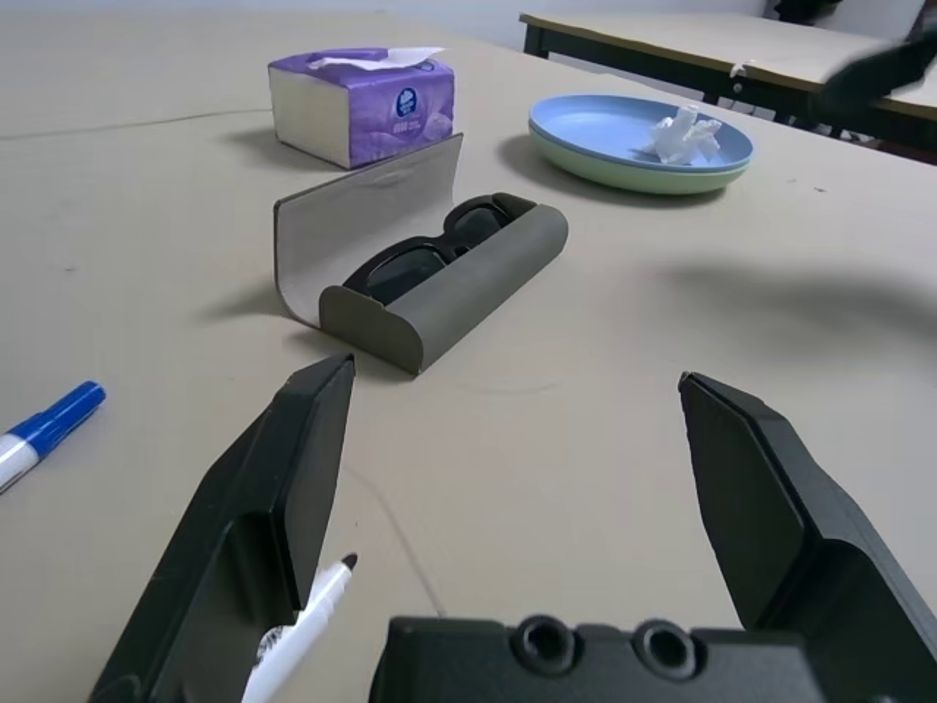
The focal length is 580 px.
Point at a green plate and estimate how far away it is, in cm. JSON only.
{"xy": [612, 175], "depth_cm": 44.2}
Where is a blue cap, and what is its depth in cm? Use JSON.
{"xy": [47, 428], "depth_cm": 19.6}
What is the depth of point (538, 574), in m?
0.184
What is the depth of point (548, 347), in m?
0.282
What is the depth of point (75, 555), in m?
0.175
